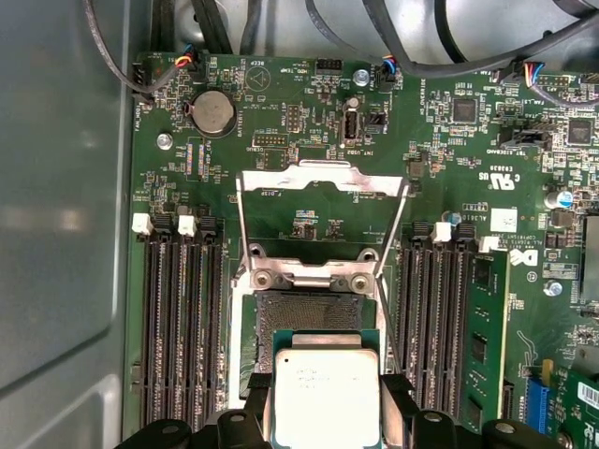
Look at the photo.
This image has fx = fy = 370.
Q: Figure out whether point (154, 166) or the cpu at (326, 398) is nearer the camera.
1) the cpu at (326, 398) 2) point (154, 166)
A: 1) the cpu at (326, 398)
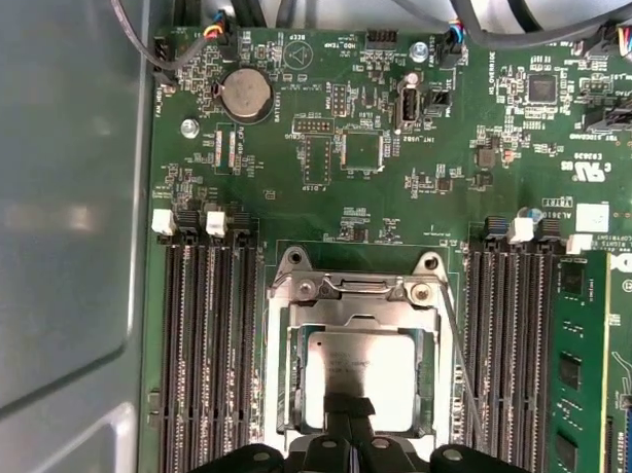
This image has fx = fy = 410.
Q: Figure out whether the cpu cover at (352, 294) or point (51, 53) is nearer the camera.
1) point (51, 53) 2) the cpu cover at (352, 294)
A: 1) point (51, 53)
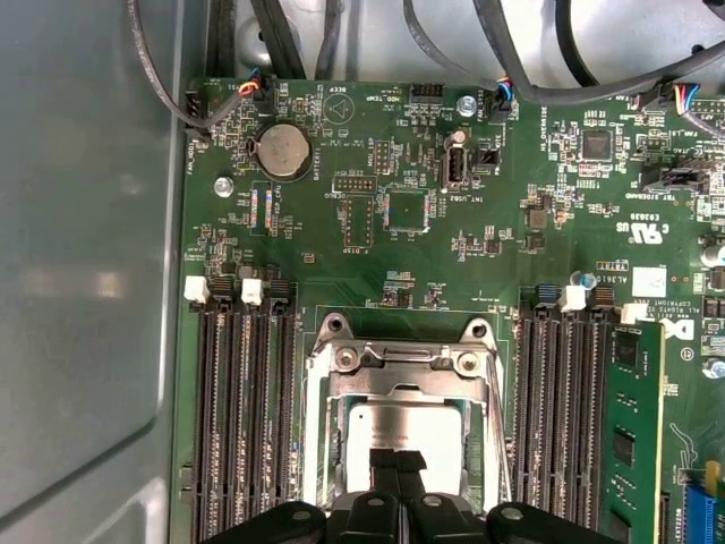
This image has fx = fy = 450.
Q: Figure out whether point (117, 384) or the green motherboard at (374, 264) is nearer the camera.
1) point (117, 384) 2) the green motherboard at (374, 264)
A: 1) point (117, 384)
